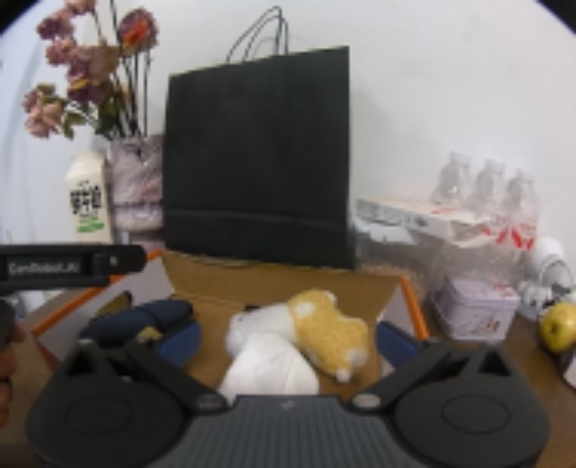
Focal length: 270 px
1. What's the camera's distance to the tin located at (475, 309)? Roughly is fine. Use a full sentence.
The range from the camera to the tin located at (475, 309) is 10 inches.
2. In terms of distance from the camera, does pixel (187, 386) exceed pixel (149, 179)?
No.
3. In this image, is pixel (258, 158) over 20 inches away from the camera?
No.
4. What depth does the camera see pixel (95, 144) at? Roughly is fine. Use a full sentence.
Relative to the camera, pixel (95, 144) sits at a depth of 19 inches.
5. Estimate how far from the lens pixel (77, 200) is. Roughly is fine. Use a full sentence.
Along the camera's viewing axis, pixel (77, 200) is 13 inches out.
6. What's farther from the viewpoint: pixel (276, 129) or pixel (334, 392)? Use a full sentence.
Measured from the camera, the farther of pixel (276, 129) and pixel (334, 392) is pixel (276, 129).
